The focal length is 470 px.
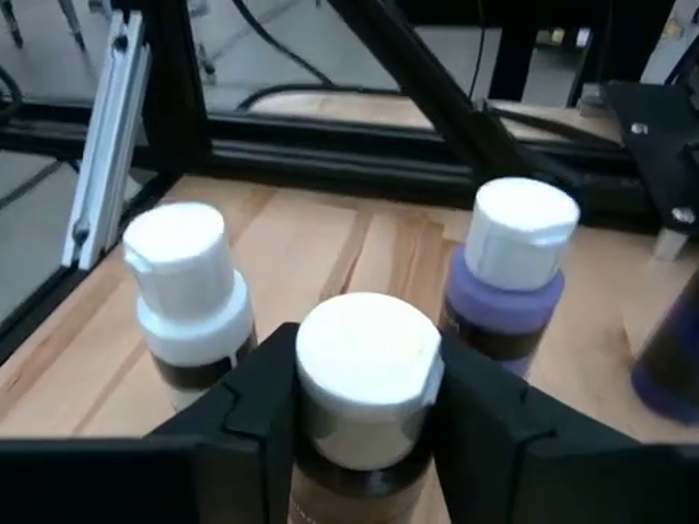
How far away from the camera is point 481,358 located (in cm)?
8.9

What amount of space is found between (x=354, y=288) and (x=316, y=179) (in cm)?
10.1

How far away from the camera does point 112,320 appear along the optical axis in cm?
23.2

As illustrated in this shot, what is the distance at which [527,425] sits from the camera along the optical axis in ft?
0.210

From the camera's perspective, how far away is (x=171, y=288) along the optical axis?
118 mm

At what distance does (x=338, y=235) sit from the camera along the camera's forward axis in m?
0.288

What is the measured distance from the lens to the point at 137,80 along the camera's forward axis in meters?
0.274

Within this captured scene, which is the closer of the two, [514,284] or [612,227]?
[514,284]

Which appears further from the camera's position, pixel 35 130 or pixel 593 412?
pixel 35 130

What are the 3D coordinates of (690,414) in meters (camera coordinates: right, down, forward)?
(0.130, 0.058, 0.189)

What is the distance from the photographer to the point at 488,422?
0.069 meters

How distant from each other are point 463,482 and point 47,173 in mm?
2321

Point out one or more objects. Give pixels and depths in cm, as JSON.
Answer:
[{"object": "capped bottle", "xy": [366, 363], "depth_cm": 8.1}]

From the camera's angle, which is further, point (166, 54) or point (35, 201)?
point (35, 201)

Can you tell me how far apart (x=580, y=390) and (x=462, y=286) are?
0.098 metres

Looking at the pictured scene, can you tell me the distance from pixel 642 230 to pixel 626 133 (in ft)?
0.285

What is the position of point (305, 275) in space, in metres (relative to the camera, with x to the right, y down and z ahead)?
(-0.025, 0.008, 0.260)

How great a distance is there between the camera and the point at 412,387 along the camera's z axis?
7.8cm
